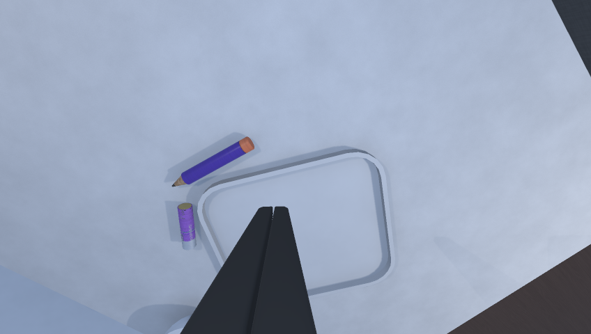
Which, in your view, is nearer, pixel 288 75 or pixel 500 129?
pixel 288 75

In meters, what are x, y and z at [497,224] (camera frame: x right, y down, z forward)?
(0.306, 0.087, 0.370)

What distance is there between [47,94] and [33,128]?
1.90 inches

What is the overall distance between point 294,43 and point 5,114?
1.110ft

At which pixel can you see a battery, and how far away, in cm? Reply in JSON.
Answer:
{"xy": [187, 225], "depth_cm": 32.5}

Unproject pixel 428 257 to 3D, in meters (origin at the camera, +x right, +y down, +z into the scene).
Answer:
(0.212, 0.143, 0.388)

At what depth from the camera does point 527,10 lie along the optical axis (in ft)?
0.871

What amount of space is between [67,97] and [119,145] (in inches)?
2.76

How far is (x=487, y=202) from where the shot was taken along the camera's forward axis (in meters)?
0.355

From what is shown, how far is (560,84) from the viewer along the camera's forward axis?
0.297 meters

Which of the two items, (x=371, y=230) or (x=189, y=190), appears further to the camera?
(x=371, y=230)

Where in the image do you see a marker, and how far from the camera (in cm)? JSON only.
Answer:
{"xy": [215, 162], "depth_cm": 29.4}

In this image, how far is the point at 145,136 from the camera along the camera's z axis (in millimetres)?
296

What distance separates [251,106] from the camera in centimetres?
28.9

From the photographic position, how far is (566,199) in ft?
1.179

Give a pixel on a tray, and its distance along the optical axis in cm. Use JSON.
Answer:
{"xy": [320, 216], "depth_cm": 34.6}

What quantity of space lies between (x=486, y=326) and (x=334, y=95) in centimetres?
208.7

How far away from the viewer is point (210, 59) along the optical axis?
26.8 cm

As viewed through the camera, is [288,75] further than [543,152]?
No

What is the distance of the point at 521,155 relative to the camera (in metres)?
0.329
